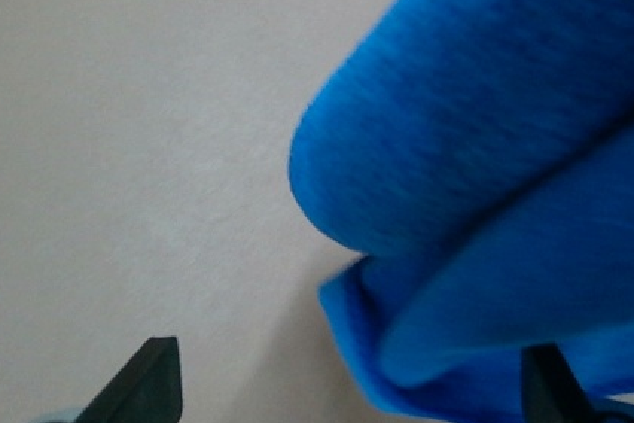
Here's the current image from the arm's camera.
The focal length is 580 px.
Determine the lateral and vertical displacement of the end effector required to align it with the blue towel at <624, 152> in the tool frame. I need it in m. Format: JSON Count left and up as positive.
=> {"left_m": -0.053, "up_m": 0.063}
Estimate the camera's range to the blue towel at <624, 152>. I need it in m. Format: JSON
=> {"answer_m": 0.104}
